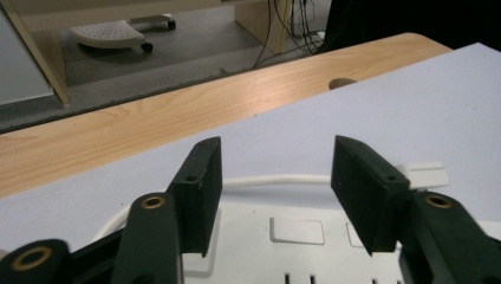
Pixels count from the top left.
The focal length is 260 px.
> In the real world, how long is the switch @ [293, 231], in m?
0.029 m
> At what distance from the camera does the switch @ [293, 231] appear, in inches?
5.6 in
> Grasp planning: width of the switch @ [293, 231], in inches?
0.5 in
